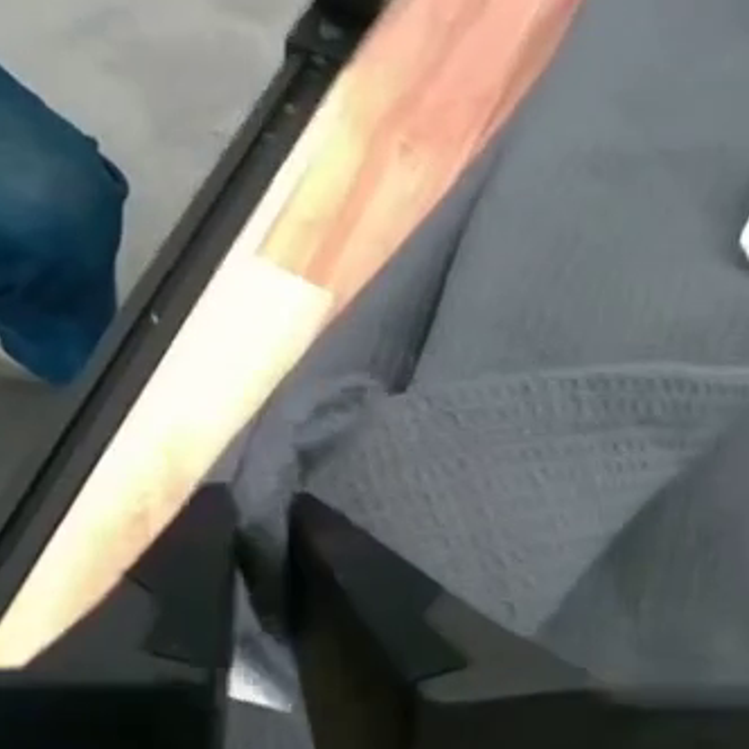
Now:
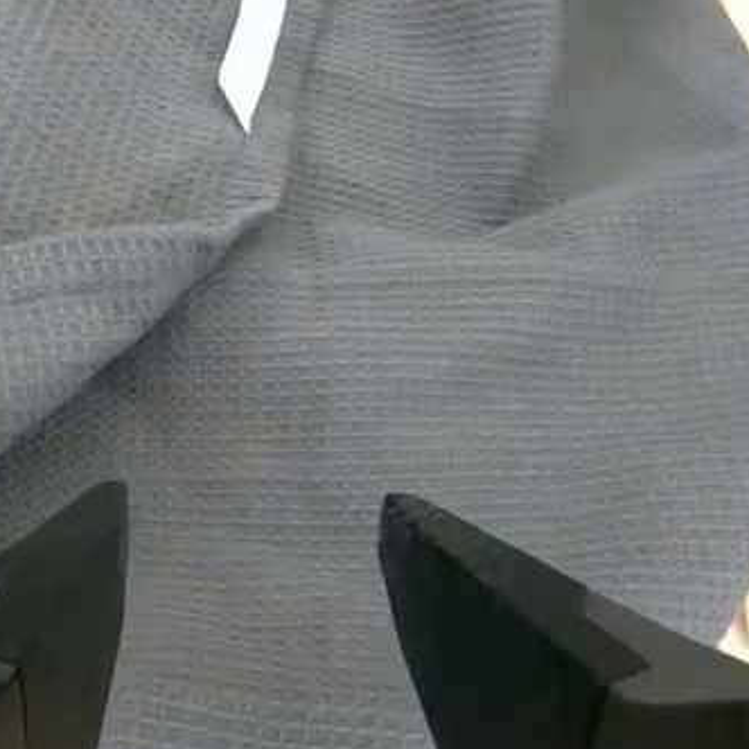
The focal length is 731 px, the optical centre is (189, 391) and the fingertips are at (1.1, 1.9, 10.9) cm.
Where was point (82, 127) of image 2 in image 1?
[607, 271]
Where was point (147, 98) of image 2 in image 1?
[667, 252]
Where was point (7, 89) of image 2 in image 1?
[542, 231]
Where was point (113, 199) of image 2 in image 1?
[635, 337]
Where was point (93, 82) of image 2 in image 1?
[618, 234]
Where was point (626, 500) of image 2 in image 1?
out of view
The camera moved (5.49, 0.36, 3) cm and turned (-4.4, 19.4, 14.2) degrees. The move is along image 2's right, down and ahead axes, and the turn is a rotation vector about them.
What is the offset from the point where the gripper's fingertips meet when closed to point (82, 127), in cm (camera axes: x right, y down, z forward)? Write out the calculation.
Same point in image 1: (607, 271)
Lens distortion: small
Corrected for the turn = (607, 271) rotated by (4.4, -19.4, -14.2) degrees = (286, 168)
Shift in x = 286 - 82 = 204 px
Pixels from centre = 286 - 189 = 97 px
Depth = (focal length · move right - pixels from centre · move ahead) / shift = (731 · 5.49 - 97 · 3) / 204 = (4013.19 - 291) / 204 = 3722.19 / 204 = 18.2 cm
Right of the camera = (x - centre x) · depth / focal length = (82 - 189) · 18.2 / 731 = -2.7 cm
Down from the camera = (y - centre y) · depth / focal length = (127 - 391) · 18.2 / 731 = -6.6 cm
Offset = (right, down, depth) - fingertips = (-2.7, -6.6, 18.2) - (1.1, 1.9, 10.9) = (-3.8, -8.5, 7.3) cm
Between the fingers? no
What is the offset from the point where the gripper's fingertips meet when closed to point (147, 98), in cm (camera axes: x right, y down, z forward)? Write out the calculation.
Same point in image 1: (667, 252)
Lens distortion: small
Corrected for the turn = (667, 252) rotated by (4.4, -19.4, -14.2) degrees = (329, 143)
Shift in x = 329 - 147 = 182 px
Pixels from centre = 329 - 189 = 140 px
Depth = (focal length · move right - pixels from centre · move ahead) / shift = (731 · 5.49 - 140 · 3) / 182 = (4013.19 - 420) / 182 = 3593.19 / 182 = 19.7 cm
Right of the camera = (x - centre x) · depth / focal length = (147 - 189) · 19.7 / 731 = -1.1 cm
Down from the camera = (y - centre y) · depth / focal length = (98 - 391) · 19.7 / 731 = -7.9 cm
Offset = (right, down, depth) - fingertips = (-1.1, -7.9, 19.7) - (1.1, 1.9, 10.9) = (-2.2, -9.8, 8.8) cm
Between the fingers? no
